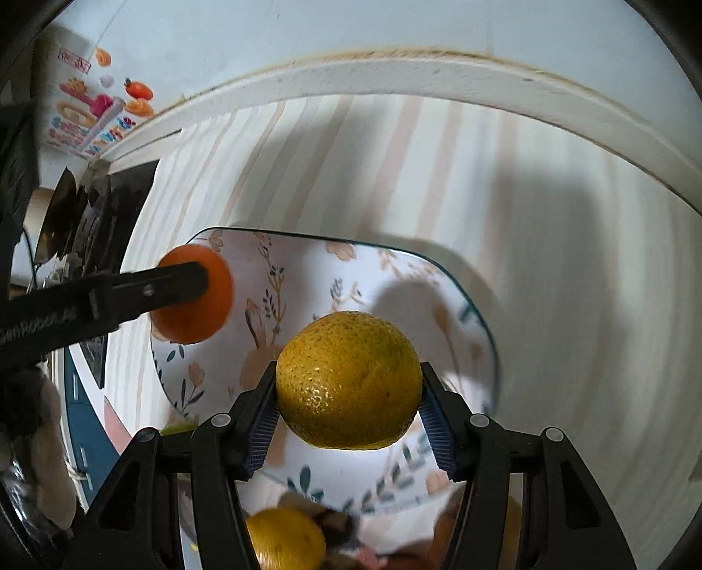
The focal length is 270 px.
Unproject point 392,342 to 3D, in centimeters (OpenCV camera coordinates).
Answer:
(1.5, 1.5, 9.1)

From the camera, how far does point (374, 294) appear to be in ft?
0.521

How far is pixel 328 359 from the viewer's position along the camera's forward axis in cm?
8.6

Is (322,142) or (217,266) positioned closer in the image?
(217,266)

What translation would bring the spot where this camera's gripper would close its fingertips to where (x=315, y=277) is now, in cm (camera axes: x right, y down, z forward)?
(-2.3, -5.0, 4.4)

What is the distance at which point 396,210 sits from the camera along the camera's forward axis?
17.4 centimetres

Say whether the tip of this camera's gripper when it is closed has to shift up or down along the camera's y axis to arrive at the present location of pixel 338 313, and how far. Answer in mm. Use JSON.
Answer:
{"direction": "up", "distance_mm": 31}

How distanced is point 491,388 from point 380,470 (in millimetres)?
82

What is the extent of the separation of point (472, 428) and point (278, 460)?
141mm

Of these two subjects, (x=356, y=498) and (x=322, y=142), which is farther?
(x=322, y=142)

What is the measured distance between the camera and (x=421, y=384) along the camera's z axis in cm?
9.4

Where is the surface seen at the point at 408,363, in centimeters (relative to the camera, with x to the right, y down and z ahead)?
(2.1, 2.3, 9.1)

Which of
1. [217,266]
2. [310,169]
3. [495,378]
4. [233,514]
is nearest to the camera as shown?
[233,514]

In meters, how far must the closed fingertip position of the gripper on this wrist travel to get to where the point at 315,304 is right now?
0.060

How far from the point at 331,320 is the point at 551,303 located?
0.440ft

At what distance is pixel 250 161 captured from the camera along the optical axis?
0.232 m

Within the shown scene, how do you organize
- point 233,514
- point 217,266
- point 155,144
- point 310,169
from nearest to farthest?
1. point 233,514
2. point 217,266
3. point 310,169
4. point 155,144

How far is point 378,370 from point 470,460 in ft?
0.134

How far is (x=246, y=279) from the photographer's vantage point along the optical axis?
19.6 centimetres

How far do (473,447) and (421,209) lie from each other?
0.147 meters

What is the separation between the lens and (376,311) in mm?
160

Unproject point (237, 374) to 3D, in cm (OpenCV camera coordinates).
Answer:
(-8.5, 5.8, 19.0)

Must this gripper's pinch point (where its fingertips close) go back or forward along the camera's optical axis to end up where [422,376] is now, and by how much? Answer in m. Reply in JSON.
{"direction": "back", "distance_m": 0.033}

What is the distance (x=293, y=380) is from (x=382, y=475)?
0.100 meters

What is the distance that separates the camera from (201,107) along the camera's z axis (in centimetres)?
25.8

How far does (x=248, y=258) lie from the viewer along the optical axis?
0.629 ft

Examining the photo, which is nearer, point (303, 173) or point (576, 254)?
point (576, 254)
